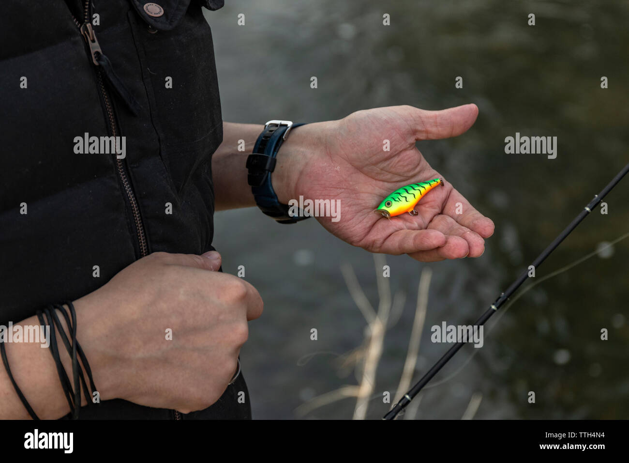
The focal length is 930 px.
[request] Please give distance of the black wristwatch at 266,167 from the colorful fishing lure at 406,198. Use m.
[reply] Looks like 0.098 metres.
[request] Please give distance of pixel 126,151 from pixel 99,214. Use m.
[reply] Looks like 0.037 metres.
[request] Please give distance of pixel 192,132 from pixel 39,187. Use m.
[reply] Looks like 0.099 metres.
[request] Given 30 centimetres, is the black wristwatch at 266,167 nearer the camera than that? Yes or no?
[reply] No
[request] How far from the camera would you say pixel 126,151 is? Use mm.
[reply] Looks like 480 millimetres.
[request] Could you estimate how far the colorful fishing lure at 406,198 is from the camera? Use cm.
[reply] Close to 63.2 centimetres.
